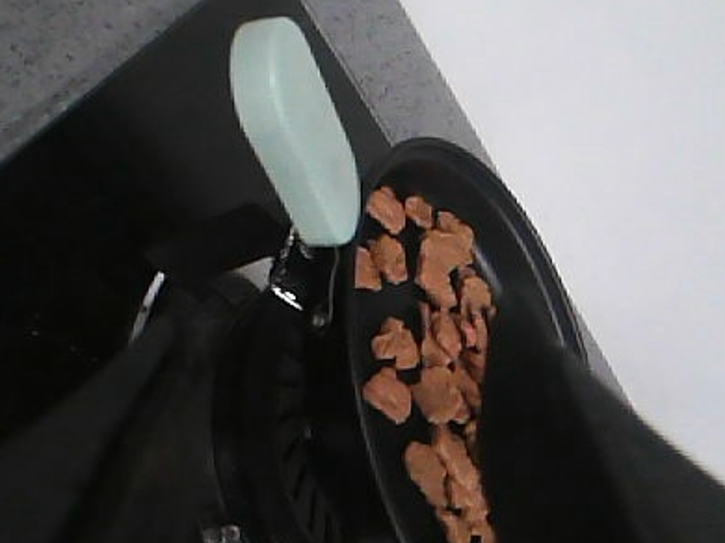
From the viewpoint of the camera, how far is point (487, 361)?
0.449ft

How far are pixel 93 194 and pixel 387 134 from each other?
0.20 meters

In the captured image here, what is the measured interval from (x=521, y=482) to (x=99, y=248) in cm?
21.1

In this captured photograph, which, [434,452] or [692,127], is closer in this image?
[434,452]

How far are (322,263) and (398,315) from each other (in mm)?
51

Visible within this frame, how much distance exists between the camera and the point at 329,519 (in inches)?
11.96

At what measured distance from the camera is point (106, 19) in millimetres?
325

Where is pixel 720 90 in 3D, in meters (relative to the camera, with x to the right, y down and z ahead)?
(0.195, -0.099, 0.490)

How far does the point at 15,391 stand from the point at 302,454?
90 millimetres

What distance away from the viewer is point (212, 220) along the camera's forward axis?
27.1 cm

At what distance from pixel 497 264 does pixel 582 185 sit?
0.22m

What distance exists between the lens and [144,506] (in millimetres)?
99

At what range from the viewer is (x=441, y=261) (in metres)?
0.33

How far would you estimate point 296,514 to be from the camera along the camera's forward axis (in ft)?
0.95

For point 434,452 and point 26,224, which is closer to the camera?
point 26,224

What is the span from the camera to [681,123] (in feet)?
1.68

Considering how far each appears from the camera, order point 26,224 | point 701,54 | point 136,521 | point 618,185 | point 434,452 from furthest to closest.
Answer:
point 618,185
point 701,54
point 434,452
point 26,224
point 136,521

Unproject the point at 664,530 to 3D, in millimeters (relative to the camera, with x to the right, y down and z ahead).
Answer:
(25, 22, 80)

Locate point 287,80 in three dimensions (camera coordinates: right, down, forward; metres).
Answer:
(-0.016, -0.041, 0.194)

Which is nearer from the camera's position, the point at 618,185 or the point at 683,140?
the point at 683,140

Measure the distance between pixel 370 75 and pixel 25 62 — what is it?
21.3cm

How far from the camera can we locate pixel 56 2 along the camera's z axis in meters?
0.31

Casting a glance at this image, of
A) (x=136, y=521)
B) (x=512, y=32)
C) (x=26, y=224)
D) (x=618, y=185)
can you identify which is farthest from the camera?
(x=618, y=185)
